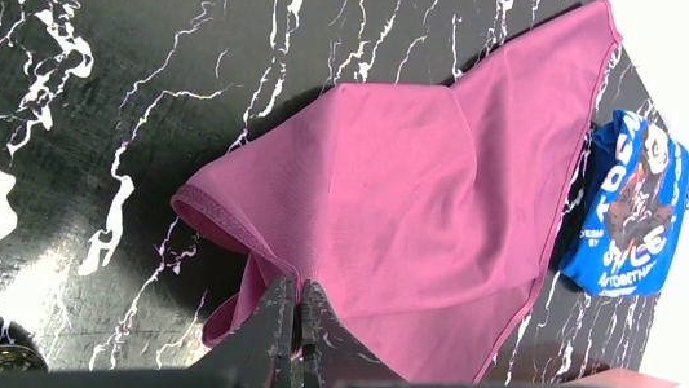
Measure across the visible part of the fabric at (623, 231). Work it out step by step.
Real size ≈ 20.3 cm
Edge pixels: (607, 295), (652, 124)
Size in pixels = √((652 − 607)² + (295 − 124)²) = 177 px
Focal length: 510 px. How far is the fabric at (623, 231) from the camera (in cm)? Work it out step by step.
Distance = focal length × real size / size in pixels = 510 × 20.3 / 177 = 58.5 cm
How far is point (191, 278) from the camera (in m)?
0.28
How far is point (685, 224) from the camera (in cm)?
82.6
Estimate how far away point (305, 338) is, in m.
0.10
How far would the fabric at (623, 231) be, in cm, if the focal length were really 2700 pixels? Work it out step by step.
Distance = focal length × real size / size in pixels = 2700 × 20.3 / 177 = 309.7 cm
